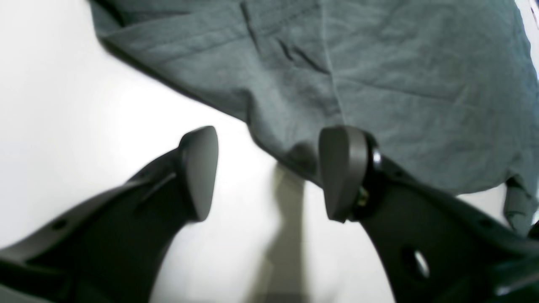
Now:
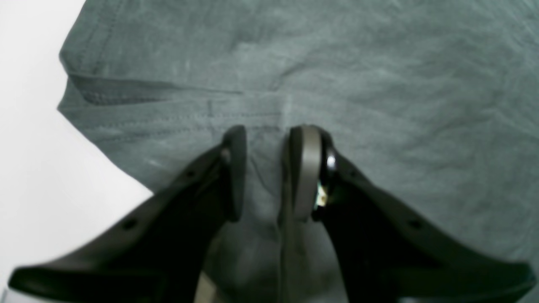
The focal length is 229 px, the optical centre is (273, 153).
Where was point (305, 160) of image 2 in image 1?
moved
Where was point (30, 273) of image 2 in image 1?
on the gripper
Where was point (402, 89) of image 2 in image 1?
out of view
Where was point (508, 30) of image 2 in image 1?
out of view
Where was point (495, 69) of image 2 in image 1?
out of view
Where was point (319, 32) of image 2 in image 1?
out of view
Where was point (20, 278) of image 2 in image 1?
on the gripper
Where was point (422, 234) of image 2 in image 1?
on the gripper
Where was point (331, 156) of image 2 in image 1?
on the gripper
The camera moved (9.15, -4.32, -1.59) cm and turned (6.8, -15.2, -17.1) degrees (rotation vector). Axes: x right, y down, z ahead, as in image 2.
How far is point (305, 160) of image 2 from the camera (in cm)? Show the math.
In image 1: it moved, so can't triangulate
Depth by eye ≈ 9.2 cm
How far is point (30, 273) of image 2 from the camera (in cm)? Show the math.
In image 1: it moves with the camera, so can't triangulate
Depth by eye ≈ 4.2 cm
